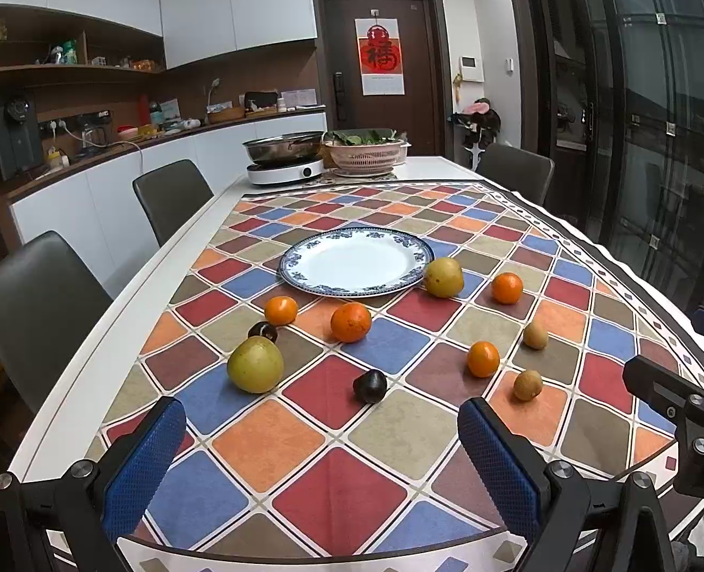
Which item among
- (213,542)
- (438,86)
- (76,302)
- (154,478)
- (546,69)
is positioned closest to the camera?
(154,478)

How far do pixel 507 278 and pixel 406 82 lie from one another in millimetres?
2486

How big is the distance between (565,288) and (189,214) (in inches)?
41.80

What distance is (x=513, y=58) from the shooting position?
160.7cm

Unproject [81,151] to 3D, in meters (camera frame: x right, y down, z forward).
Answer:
(-1.338, -0.717, 1.153)

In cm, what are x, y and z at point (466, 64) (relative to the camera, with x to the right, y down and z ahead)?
(91.0, -169.6, 202.3)

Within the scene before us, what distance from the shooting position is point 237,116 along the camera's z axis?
1947 millimetres

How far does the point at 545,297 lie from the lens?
38.1 cm

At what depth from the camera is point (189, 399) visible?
0.265 m

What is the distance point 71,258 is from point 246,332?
0.714 meters

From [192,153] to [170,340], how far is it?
191.8cm

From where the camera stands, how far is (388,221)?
631 millimetres

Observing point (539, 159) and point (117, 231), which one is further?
point (117, 231)

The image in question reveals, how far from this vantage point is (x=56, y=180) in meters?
0.706

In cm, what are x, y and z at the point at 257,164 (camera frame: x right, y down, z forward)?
(-30.1, -40.3, 100.7)

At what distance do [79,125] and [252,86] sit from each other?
4.113ft

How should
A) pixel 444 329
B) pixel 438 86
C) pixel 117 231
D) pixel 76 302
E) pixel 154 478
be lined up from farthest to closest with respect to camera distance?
pixel 438 86, pixel 117 231, pixel 76 302, pixel 444 329, pixel 154 478

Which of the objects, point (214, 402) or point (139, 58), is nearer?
point (214, 402)

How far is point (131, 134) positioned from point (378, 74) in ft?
5.961

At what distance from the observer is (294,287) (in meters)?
0.429

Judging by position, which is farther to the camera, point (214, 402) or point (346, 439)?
point (214, 402)

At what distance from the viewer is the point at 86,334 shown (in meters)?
0.636

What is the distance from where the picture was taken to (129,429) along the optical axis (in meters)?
0.228
